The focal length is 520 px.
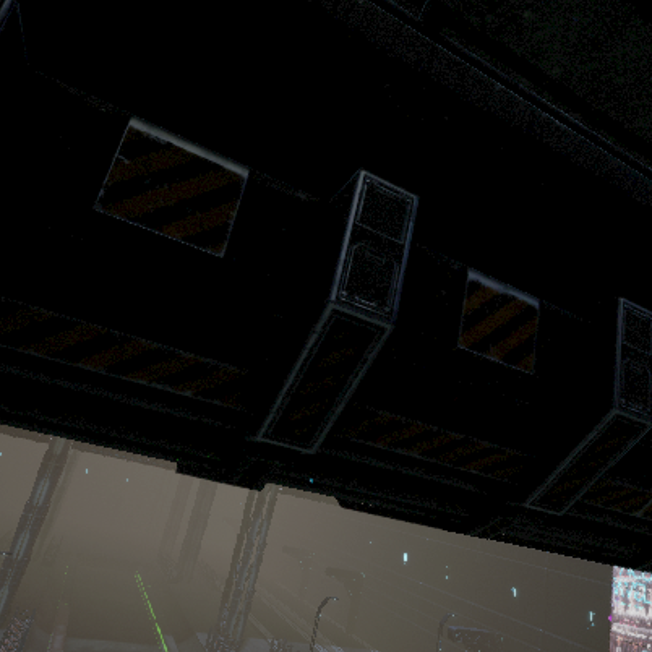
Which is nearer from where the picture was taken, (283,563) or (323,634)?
(323,634)

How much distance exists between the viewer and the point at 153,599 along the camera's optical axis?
44462 millimetres

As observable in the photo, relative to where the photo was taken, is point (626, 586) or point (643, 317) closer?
point (643, 317)

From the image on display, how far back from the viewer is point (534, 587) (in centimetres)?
2904

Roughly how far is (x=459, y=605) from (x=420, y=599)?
4.58 meters

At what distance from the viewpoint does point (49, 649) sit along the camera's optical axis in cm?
2940

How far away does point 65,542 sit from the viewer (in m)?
61.1

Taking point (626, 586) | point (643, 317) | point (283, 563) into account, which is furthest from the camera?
point (283, 563)

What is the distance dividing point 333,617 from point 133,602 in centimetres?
1801

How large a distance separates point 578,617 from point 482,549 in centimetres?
806

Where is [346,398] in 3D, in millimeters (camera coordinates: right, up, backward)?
(85, -263, -1900)

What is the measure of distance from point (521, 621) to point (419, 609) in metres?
10.4

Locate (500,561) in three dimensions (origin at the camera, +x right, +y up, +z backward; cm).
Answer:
(1114, -1483, -3177)

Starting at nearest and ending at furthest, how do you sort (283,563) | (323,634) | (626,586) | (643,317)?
(643,317) → (626,586) → (323,634) → (283,563)

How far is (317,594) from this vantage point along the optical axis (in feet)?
175

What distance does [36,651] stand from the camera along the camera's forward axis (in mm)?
29777

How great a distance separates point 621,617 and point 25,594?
37960mm

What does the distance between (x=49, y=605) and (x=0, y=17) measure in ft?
153

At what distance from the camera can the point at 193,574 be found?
187ft

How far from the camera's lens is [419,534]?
133ft

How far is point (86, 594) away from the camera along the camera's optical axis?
44866 millimetres

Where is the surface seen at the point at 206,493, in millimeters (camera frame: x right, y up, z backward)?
(-12011, -17284, -54171)
